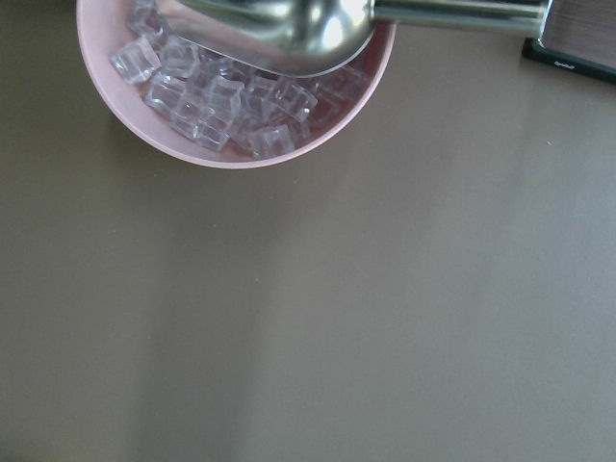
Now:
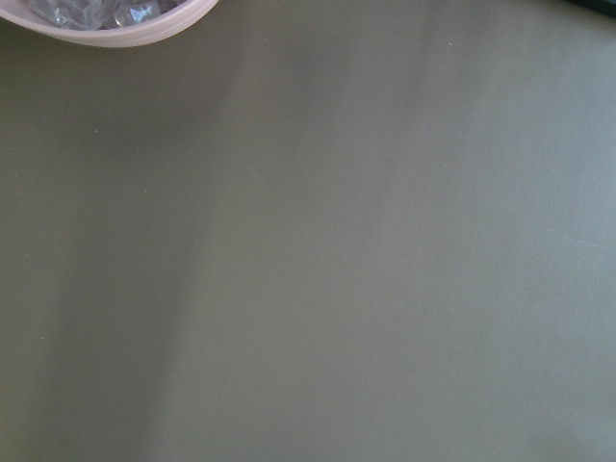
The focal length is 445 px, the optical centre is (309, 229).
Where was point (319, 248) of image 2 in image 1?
[418, 339]
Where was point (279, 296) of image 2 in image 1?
[379, 385]
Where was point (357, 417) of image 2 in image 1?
out of view
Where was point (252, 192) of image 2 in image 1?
[356, 284]
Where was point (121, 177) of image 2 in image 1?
[236, 269]
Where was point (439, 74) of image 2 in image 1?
[538, 172]
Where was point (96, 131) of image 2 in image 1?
[216, 226]
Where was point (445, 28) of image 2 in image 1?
[544, 128]
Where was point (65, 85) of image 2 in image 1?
[190, 185]
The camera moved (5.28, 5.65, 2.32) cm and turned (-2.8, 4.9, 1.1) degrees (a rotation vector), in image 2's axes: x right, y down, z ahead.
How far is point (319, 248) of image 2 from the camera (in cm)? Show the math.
In image 1: (418, 339)
Lens distortion: small
With the camera's turn undone = (418, 339) rotated by (2.8, -4.9, -1.1) degrees = (379, 313)
Disparity in y = 313 - 248 = 65 px
Pixels from centre = 313 - 229 = 84 px
Depth = (focal length · move down - pixels from centre · move ahead) / disparity = (445 · 5.65 - 84 · 2.32) / 65 = (2514.25 - 194.88) / 65 = 2319.37 / 65 = 35.7 cm
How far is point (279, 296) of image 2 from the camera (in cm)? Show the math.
In image 1: (379, 385)
Lens distortion: small
With the camera's turn undone = (379, 385) rotated by (2.8, -4.9, -1.1) degrees = (342, 359)
Disparity in x = 342 - 279 = 63 px
Pixels from centre = 342 - 309 = 33 px
Depth = (focal length · move right - pixels from centre · move ahead) / disparity = (445 · 5.28 - 33 · 2.32) / 63 = (2349.6 - 76.56) / 63 = 2273.04 / 63 = 36.1 cm
